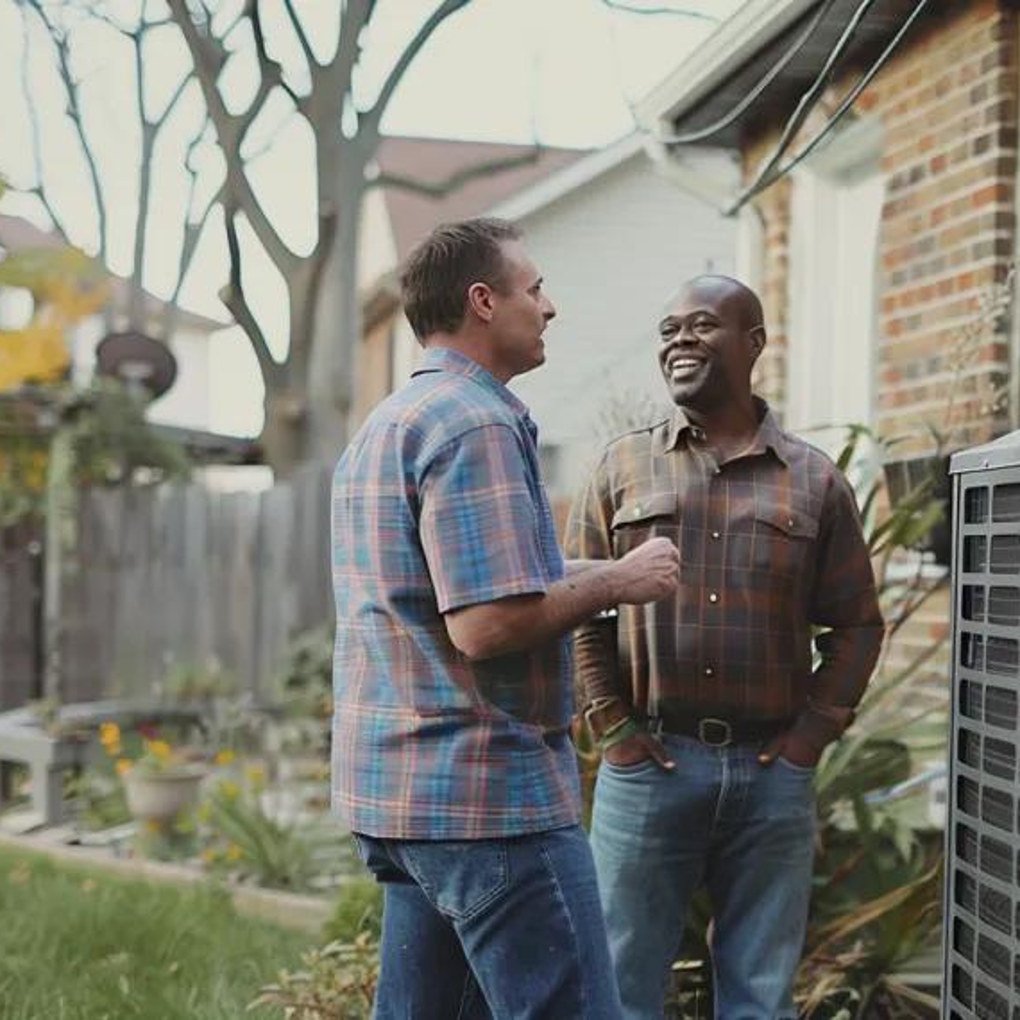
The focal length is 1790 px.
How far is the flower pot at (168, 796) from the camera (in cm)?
736.3
